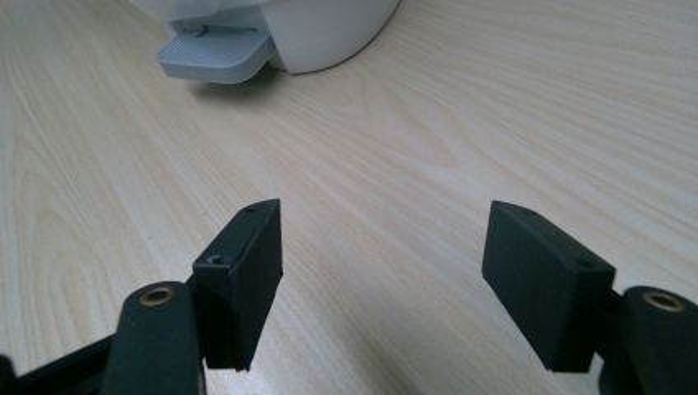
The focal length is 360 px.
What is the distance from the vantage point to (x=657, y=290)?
0.213 ft

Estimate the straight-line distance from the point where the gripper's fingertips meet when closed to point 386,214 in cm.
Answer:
4.4

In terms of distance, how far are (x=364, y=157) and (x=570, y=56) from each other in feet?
0.419

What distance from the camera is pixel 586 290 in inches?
2.59

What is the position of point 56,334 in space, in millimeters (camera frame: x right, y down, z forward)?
(-123, 58, 150)

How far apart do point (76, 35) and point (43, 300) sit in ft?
0.881

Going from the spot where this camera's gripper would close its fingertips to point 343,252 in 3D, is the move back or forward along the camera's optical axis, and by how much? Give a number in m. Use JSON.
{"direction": "forward", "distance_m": 0.037}

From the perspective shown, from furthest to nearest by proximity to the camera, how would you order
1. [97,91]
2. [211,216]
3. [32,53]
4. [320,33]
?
[32,53] > [97,91] > [320,33] > [211,216]

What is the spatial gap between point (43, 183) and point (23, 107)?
97 millimetres

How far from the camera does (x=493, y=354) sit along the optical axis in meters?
0.118

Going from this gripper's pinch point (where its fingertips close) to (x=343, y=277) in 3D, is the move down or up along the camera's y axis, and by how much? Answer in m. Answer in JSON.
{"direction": "down", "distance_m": 0.025}

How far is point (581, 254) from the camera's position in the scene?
0.070 m

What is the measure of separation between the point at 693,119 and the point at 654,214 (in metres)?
0.058

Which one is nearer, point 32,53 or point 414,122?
point 414,122

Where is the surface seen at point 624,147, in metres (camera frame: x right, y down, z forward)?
(0.121, -0.022, 0.155)

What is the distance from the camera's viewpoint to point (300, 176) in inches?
6.97

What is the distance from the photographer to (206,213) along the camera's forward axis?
17.4cm

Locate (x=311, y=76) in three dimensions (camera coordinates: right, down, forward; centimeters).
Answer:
(-2.3, -7.5, 22.2)

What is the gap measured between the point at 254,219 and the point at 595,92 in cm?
17.9

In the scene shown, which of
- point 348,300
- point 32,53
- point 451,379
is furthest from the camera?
point 32,53

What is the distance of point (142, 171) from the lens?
199 millimetres

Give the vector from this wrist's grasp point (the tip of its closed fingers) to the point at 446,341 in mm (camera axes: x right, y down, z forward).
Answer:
(25, 43, 10)

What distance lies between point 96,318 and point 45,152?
13.8cm

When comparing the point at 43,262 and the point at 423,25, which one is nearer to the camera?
the point at 43,262

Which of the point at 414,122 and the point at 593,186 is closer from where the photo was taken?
the point at 593,186

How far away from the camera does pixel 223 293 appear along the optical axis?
67 mm

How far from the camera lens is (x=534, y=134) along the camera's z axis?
167mm
